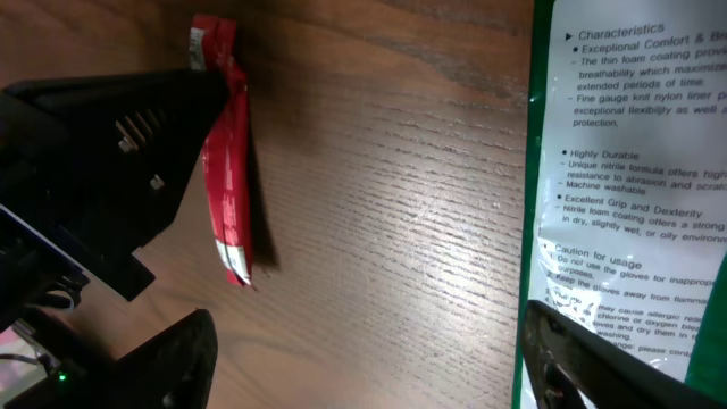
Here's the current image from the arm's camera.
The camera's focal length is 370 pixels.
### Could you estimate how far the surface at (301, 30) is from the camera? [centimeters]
16.1 cm

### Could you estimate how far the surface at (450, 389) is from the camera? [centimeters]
19.4 cm

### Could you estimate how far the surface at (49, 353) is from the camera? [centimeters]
46.3 cm

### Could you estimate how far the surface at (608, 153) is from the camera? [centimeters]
11.1 cm

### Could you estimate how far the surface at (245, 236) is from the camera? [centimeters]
21.4 cm

